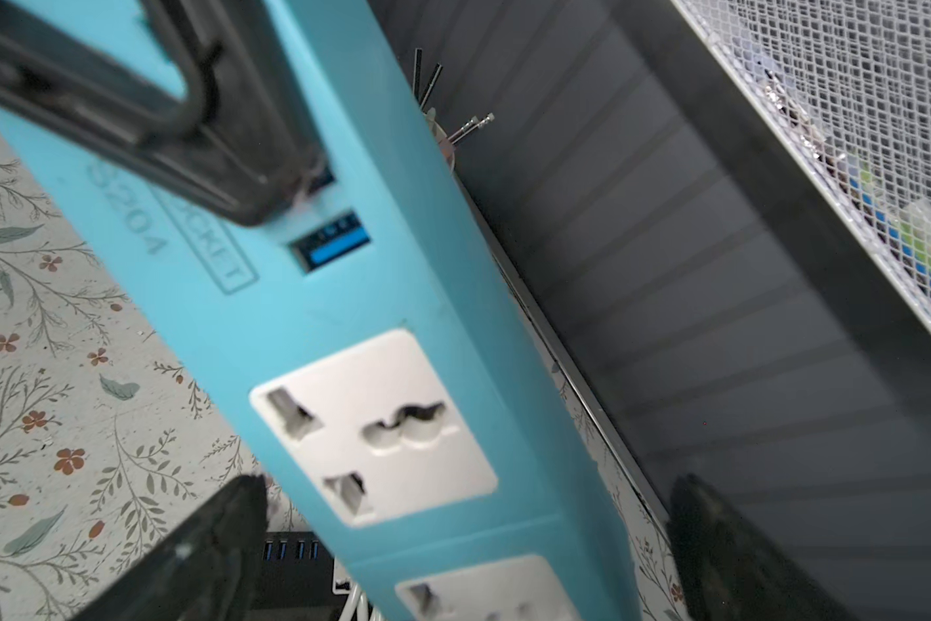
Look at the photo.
How far must the arm move sideways so the gripper is aligned with the black power strip near (297, 605), in cm? Reply in plain English. It comes to 11.5 cm left.
Would the gripper still be short of the black power strip near (297, 605) after advancing 5 cm in the direction it points? Yes
in gripper-cam coordinates, is the black power strip near (297, 605) an up move or a down move? Reply in plain English. It's down.
